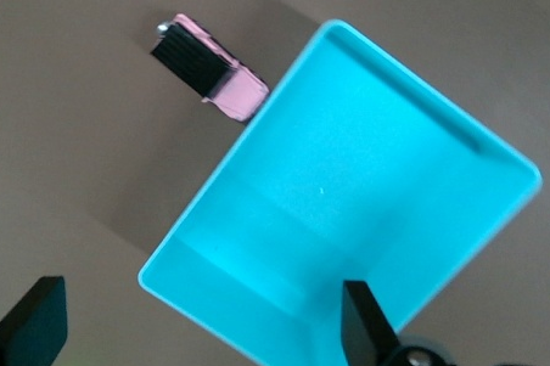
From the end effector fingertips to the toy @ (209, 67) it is 32.1cm.
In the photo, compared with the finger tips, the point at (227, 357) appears lower.
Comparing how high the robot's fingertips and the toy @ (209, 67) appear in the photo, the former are lower.
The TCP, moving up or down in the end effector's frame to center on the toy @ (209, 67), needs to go 7.5cm up.
